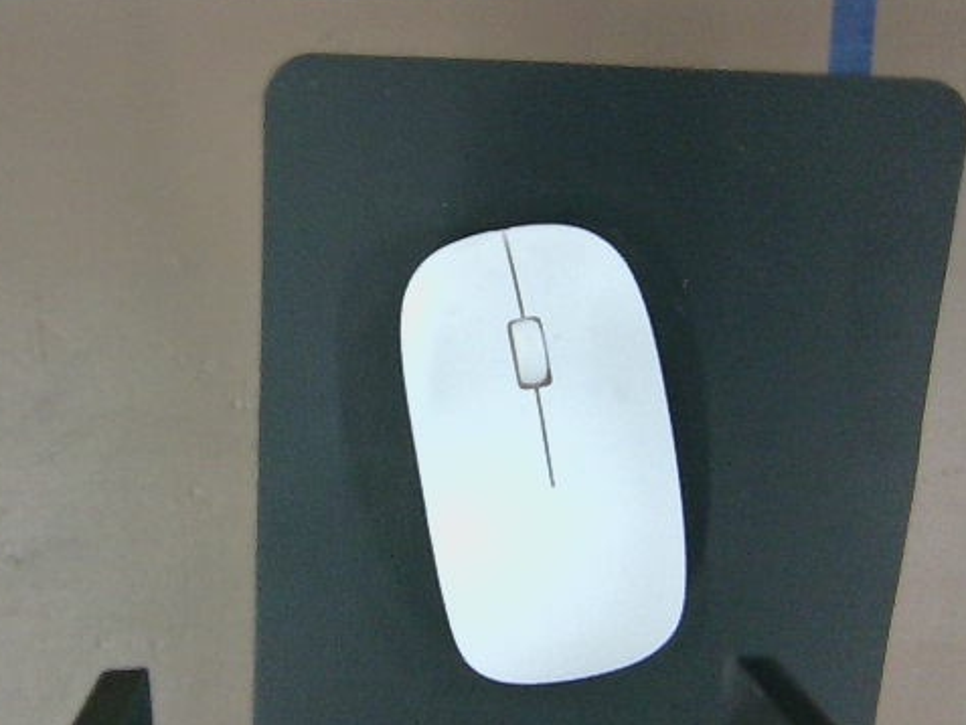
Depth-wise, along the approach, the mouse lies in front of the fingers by 5.4 centimeters.
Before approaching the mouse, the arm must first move 2.8 centimeters to the right and 3.5 centimeters up.
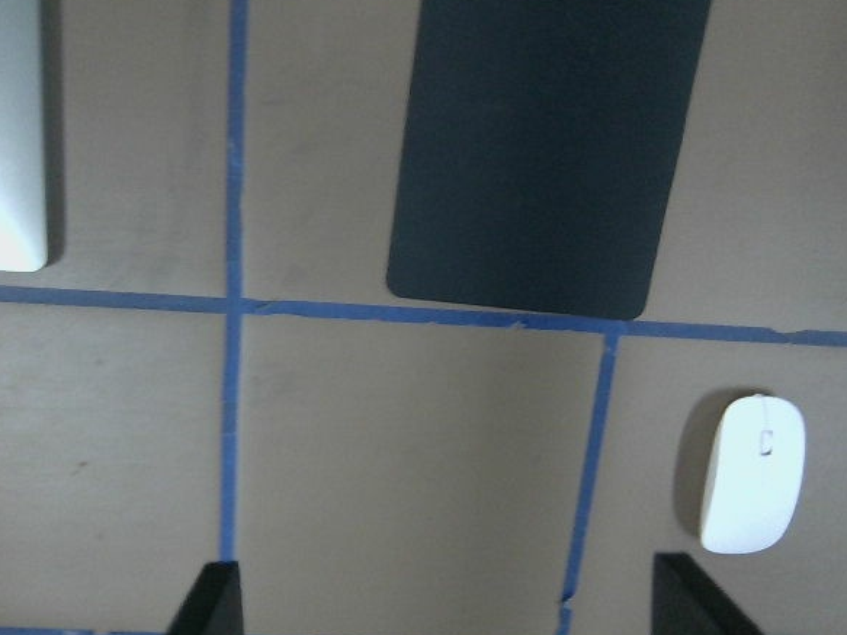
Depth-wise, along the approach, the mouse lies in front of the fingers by 26.3 centimeters.
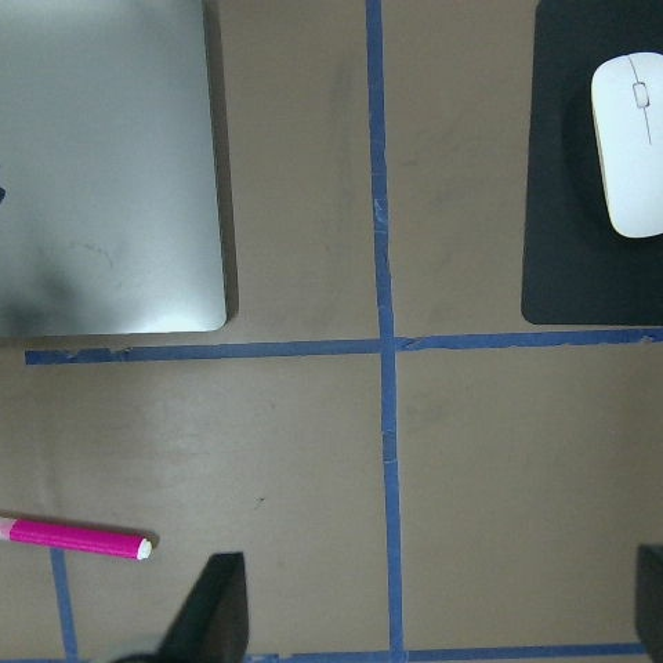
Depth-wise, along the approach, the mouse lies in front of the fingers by 25.1 centimeters.
